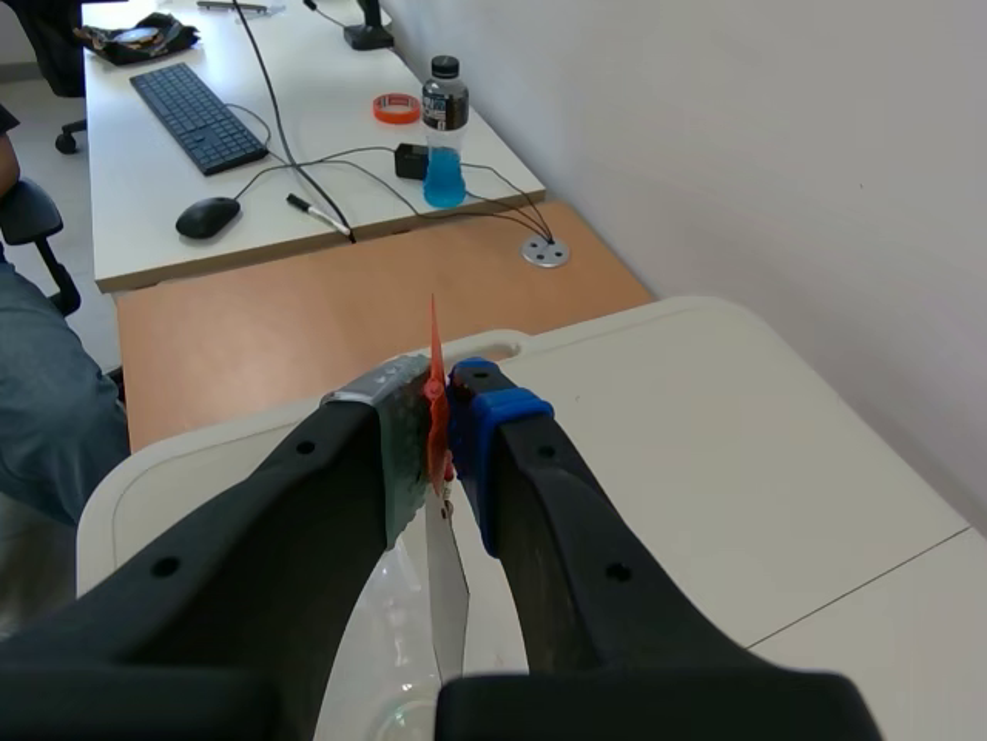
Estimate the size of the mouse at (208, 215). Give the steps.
Real size ≈ 9.7 cm
Opposite edges: (181, 234), (234, 199)
Apparent size = √((234 − 181)² + (234 − 199)²) = 64 px
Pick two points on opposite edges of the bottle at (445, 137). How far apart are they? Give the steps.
Real size ≈ 23.0 cm
Opposite edges: (445, 56), (445, 207)
Apparent size = 207 − 56 = 151 px
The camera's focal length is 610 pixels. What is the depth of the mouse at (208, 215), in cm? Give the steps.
Depth = focal length × real size / apparent size = 610 × 9.7 / 64 = 92.5 cm
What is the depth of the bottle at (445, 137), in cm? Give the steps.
Depth = focal length × real size / apparent size = 610 × 23.0 / 151 = 92.9 cm
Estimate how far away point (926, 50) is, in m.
0.478
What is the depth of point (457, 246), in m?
0.943
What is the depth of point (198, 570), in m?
0.063
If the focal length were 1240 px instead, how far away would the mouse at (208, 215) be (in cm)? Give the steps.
Depth = focal length × real size / apparent size = 1240 × 9.7 / 64 = 187.9 cm
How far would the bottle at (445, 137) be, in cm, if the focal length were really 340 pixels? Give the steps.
Depth = focal length × real size / apparent size = 340 × 23.0 / 151 = 51.8 cm
